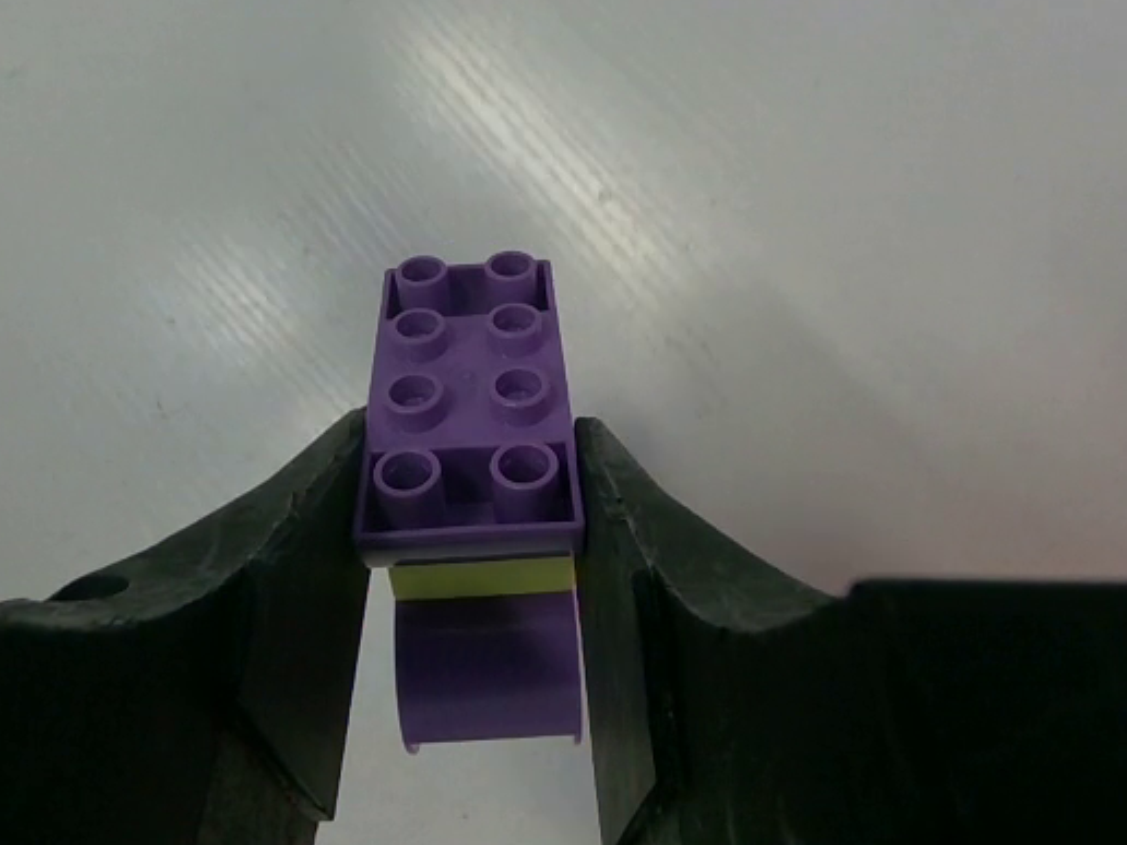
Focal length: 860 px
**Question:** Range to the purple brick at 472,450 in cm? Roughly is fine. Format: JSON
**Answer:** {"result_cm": 13}

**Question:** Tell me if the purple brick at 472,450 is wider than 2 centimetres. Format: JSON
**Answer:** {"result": true}

